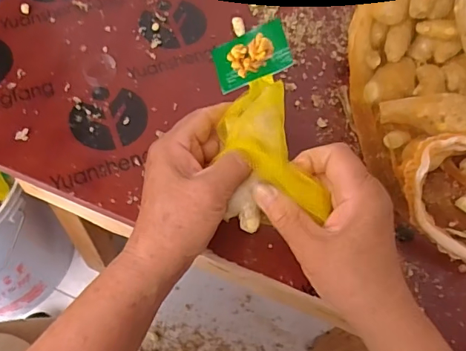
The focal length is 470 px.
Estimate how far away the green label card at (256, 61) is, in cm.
37.1
